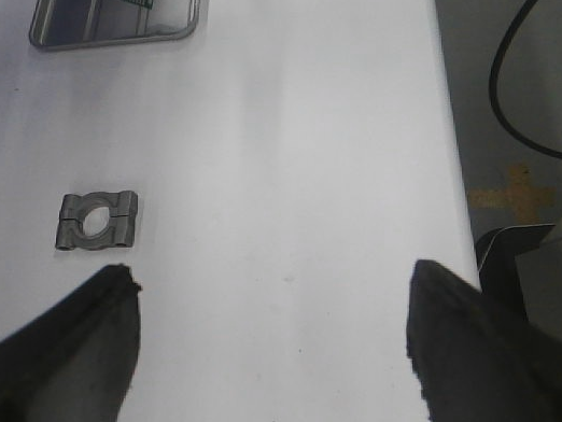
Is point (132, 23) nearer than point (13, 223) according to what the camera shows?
No

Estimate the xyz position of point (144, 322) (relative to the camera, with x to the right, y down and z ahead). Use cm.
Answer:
(-8.6, 7.0, 34.0)

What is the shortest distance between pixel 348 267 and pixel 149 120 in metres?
0.185

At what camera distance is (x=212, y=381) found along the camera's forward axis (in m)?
0.322

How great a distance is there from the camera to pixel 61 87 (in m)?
0.416

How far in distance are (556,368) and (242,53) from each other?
36.3cm

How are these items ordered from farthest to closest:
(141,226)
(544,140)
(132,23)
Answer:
(544,140), (132,23), (141,226)

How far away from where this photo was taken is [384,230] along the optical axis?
0.338 metres

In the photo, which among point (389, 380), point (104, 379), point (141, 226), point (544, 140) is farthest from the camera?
point (544, 140)

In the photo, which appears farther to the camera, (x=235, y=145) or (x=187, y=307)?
(x=235, y=145)

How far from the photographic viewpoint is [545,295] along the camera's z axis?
30.23 inches

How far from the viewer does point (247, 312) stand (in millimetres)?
333

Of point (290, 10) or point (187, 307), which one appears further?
point (290, 10)

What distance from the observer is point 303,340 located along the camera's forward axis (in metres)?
0.323

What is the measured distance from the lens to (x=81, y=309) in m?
0.087

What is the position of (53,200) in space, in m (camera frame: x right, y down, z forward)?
(-0.164, -0.007, 0.380)

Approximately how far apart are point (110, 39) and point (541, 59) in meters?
1.096

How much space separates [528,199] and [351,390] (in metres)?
0.927

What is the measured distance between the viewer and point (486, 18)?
1276 mm

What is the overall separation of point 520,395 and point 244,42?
37.5cm

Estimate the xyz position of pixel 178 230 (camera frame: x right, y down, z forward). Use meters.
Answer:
(-0.070, 0.013, 0.359)

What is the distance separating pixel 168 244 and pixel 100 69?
16.4 centimetres

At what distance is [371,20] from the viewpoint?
1.302ft
